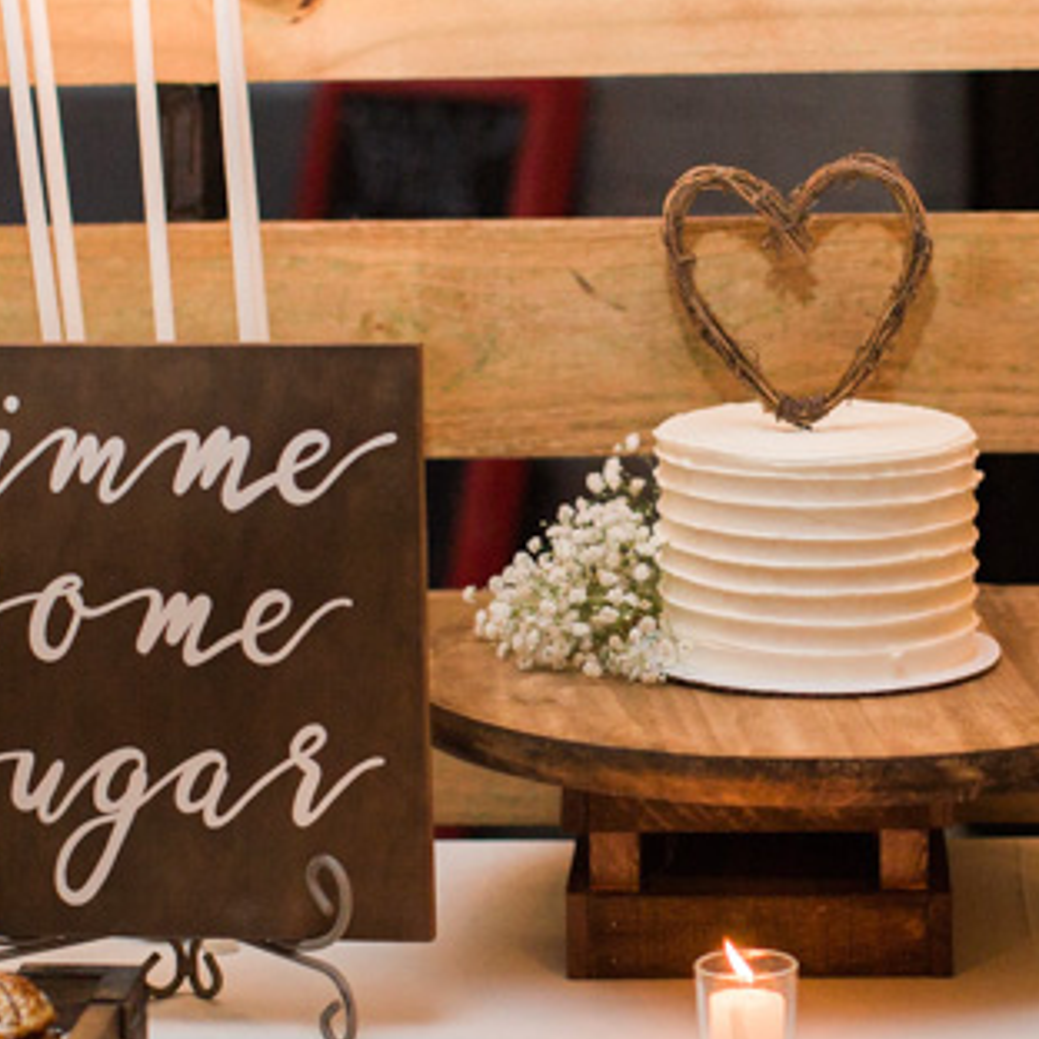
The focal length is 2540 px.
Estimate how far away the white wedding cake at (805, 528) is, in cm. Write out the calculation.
Edges: (658, 528), (978, 528)
Actual size ≈ 24.0 cm
Size in the image = 978 - 658 = 320 px
Depth = focal length · actual size / size in the image = 2540 · 24.0 / 320 = 190.5 cm
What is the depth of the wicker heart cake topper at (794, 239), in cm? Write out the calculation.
Edges: (815, 170), (815, 423)
Actual size ≈ 21.4 cm
Size in the image = 423 - 170 = 253 px
Depth = focal length · actual size / size in the image = 2540 · 21.4 / 253 = 214.8 cm
